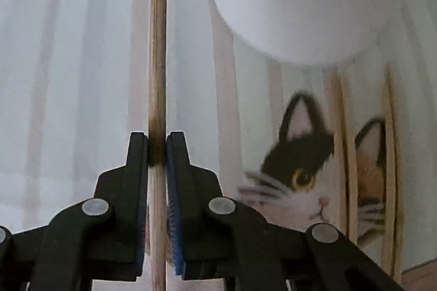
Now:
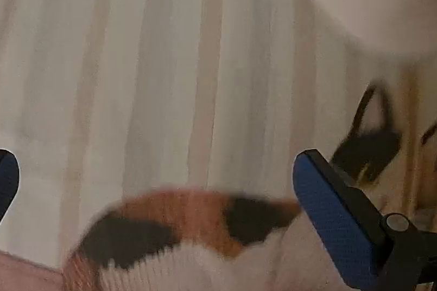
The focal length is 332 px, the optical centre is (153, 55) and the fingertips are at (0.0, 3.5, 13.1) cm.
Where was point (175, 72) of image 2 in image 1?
[110, 106]
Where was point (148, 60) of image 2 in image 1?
[86, 98]
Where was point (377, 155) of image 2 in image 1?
[308, 160]
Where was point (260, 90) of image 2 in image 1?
[188, 115]
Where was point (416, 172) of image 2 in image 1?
[353, 172]
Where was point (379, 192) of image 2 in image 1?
[316, 194]
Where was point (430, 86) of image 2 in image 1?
[358, 87]
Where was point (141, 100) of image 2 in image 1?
[83, 133]
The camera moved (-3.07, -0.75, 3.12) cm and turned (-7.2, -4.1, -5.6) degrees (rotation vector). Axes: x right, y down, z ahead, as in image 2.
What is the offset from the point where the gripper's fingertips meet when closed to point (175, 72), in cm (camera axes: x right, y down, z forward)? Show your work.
Same point in image 1: (110, 106)
Lens distortion: small
Without the rotation = (110, 106) rotated by (7.2, 4.1, 5.6) degrees = (132, 61)
Parallax in x = 132 - 175 = -43 px
Pixels from centre = 132 - 153 = -21 px
Depth = (focal length * move right - pixels from centre * move ahead) / parallax = (332 * (-3.07) - (-21) * 3.12) / (-43) = (-1019.24 - (-65.52)) / (-43) = -953.72 / (-43) = 22.2 cm
Right of the camera = (x - centre x) * depth / focal length = (175 - 153) * 22.2 / 332 = 1.5 cm
Down from the camera = (y - centre y) * depth / focal length = (72 - 55) * 22.2 / 332 = 1.1 cm
From the fingertips = (right, down, depth) - fingertips = (1.5, 1.1, 22.2) - (0.0, 3.5, 13.1) = (1.5, -2.4, 9.1) cm
Would closing now pinch that exact spot? no
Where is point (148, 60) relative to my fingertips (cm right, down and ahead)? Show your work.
Same point in image 1: (86, 98)
Lens distortion: small
Without the rotation = (86, 98) rotated by (7.2, 4.1, 5.6) degrees = (109, 50)
Parallax in x = 109 - 148 = -39 px
Pixels from centre = 109 - 153 = -44 px
Depth = (focal length * move right - pixels from centre * move ahead) / parallax = (332 * (-3.07) - (-44) * 3.12) / (-39) = (-1019.24 - (-137.28)) / (-39) = -881.96 / (-39) = 22.6 cm
Right of the camera = (x - centre x) * depth / focal length = (148 - 153) * 22.6 / 332 = -0.3 cm
Down from the camera = (y - centre y) * depth / focal length = (60 - 55) * 22.6 / 332 = 0.3 cm
From the fingertips = (right, down, depth) - fingertips = (-0.3, 0.3, 22.6) - (0.0, 3.5, 13.1) = (-0.3, -3.2, 9.5) cm
Would closing now pinch that exact spot? no
